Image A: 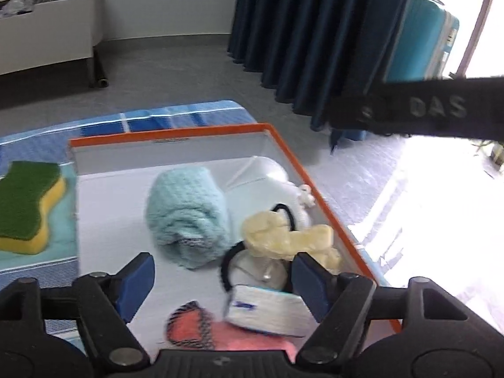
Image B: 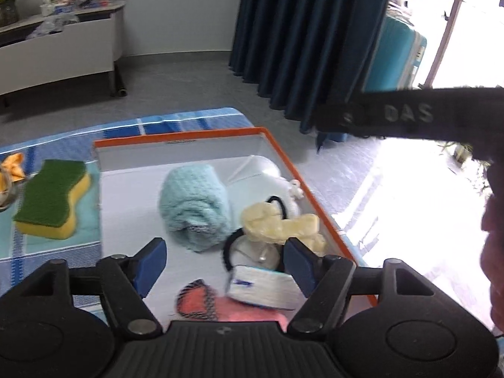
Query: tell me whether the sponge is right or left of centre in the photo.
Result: left
